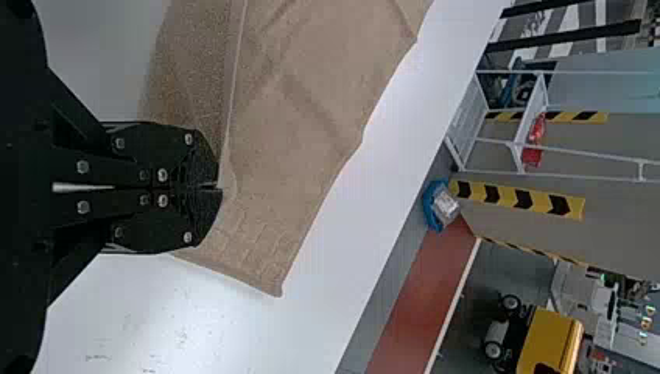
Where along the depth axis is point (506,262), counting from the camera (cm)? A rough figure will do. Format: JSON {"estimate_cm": 366}
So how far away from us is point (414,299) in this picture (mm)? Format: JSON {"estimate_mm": 2281}
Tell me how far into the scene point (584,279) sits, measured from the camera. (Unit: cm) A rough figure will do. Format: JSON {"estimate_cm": 569}
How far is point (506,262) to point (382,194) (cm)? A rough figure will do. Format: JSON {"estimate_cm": 372}
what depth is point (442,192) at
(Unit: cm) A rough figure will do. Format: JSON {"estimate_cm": 215}
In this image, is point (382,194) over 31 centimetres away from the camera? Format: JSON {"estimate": true}
